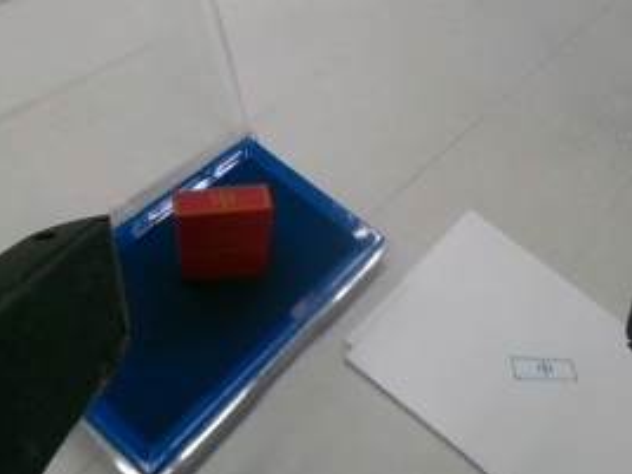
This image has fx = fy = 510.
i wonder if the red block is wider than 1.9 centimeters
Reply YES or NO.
YES

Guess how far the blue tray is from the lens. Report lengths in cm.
around 19.1 centimeters

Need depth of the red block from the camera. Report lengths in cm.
around 17.0 centimeters

